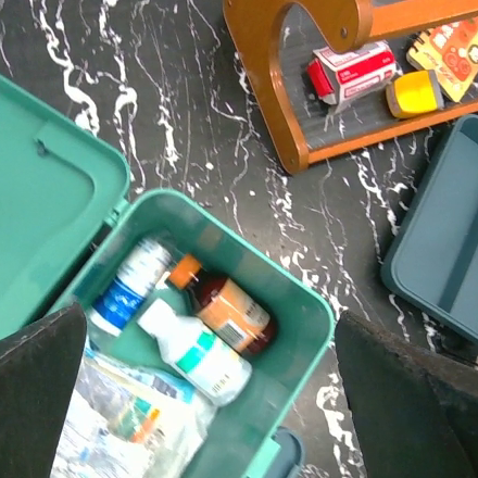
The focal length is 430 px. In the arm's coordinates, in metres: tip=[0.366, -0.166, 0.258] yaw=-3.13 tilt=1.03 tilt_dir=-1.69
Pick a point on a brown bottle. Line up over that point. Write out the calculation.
Brown bottle: at (222, 304)
Spot straight below the gripper: (157, 322)
Error right in the image ≈ 0.051 m
Error up in the image ≈ 0.014 m
Image right, in the arm's axes = (cos(yaw), sin(yaw)) = (cos(-3.13), sin(-3.13)) = (-1.000, -0.012)
Image up, in the arm's axes = (-sin(yaw), cos(yaw)) = (0.012, -1.000)
Move = error right × image right + error up × image up = 0.051 × (-1.000, -0.012) + 0.014 × (0.012, -1.000) = (-0.051, -0.015) m
Goal = tip + move = (0.366, -0.166) + (-0.051, -0.015) = (0.315, -0.181) m
Length of the move = √((-0.051)² + (-0.015)²) = 0.053 m
Lined up before moving (within 0.02 m)? 0.053 ≥ 0.02, so no
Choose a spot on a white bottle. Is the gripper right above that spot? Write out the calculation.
White bottle: at (190, 347)
Spot straight below the gripper: (157, 322)
Error right in the image ≈ 0.026 m
Error up in the image ≈ -0.019 m
Image right, in the arm's axes = (cos(yaw), sin(yaw)) = (cos(-3.13), sin(-3.13)) = (-1.000, -0.012)
Image up, in the arm's axes = (-sin(yaw), cos(yaw)) = (0.012, -1.000)
Move = error right × image right + error up × image up = 0.026 × (-1.000, -0.012) + (-0.019) × (0.012, -1.000) = (-0.026, 0.019) m
Goal = tip + move = (0.366, -0.166) + (-0.026, 0.019) = (0.340, -0.147) m
Length of the move = √((-0.026)² + 0.019²) = 0.032 m
Lined up (within 0.02 m)? 0.032 ≥ 0.02, so no
